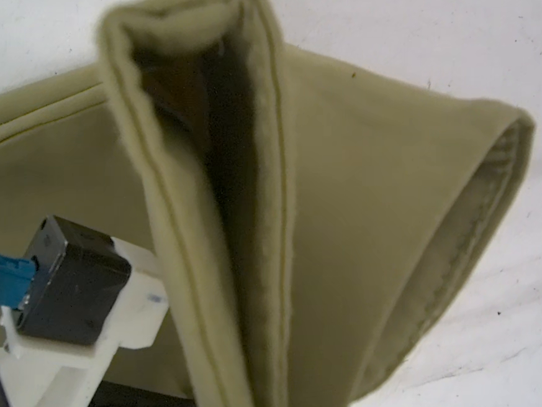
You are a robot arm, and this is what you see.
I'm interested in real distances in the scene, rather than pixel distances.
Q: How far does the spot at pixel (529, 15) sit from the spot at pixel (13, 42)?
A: 31.7 cm
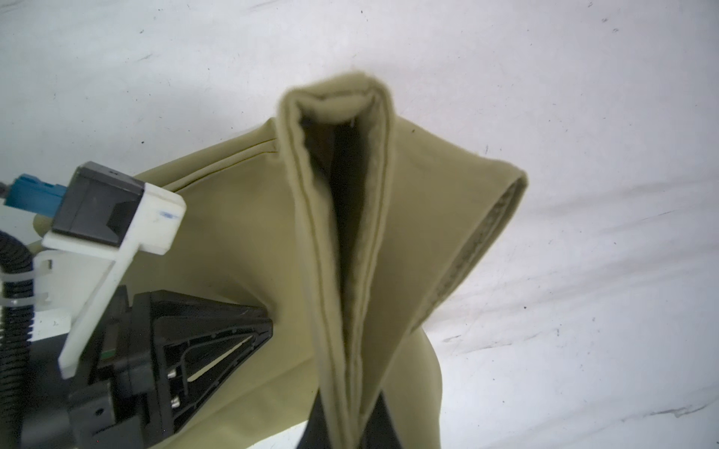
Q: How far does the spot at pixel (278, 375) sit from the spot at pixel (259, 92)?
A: 22.2 cm
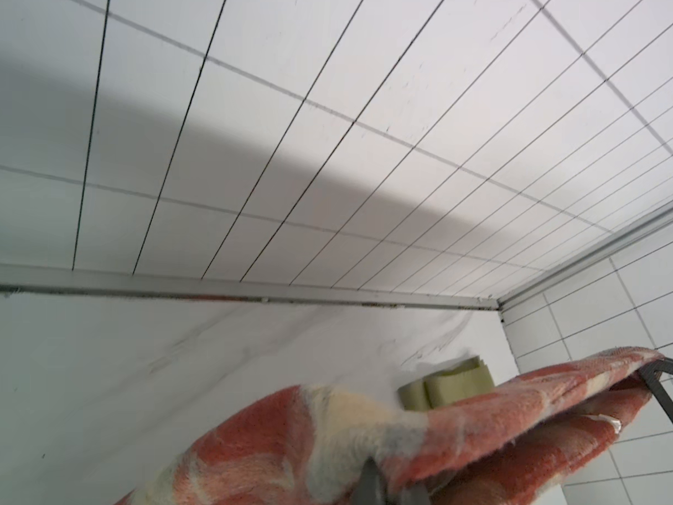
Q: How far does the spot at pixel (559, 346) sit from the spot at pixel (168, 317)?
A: 75.4 cm
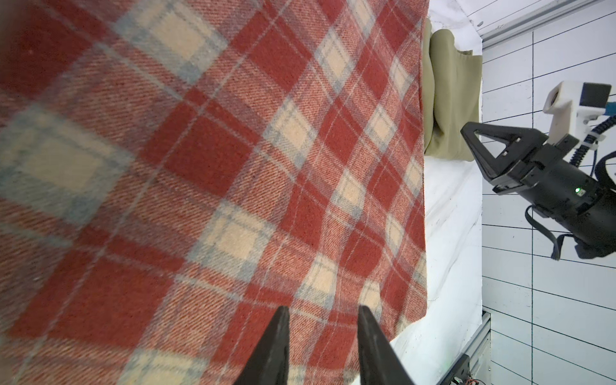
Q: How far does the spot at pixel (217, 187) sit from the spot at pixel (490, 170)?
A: 34.1 cm
